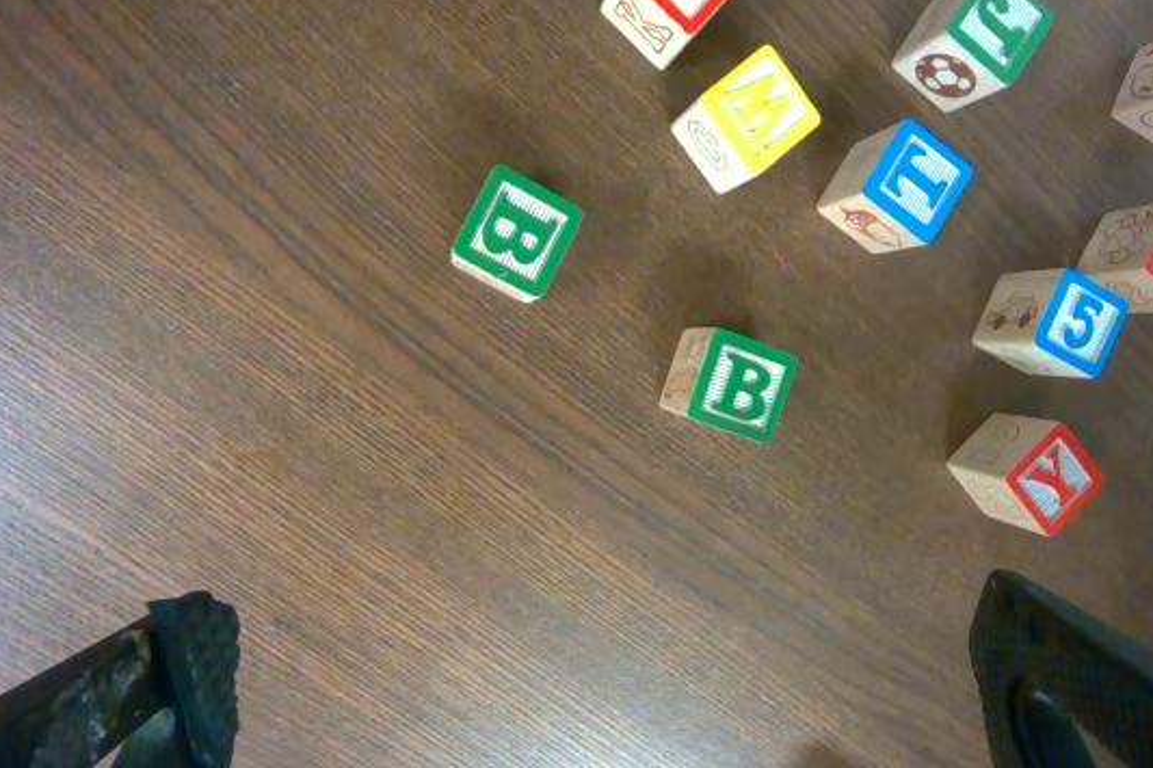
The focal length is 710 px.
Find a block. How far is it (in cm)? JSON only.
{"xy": [751, 117], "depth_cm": 21.6}
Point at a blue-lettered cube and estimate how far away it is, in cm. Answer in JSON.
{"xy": [1054, 316], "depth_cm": 23.8}
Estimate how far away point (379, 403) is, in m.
0.231
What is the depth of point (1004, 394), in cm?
27.2
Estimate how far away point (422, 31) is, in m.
0.227
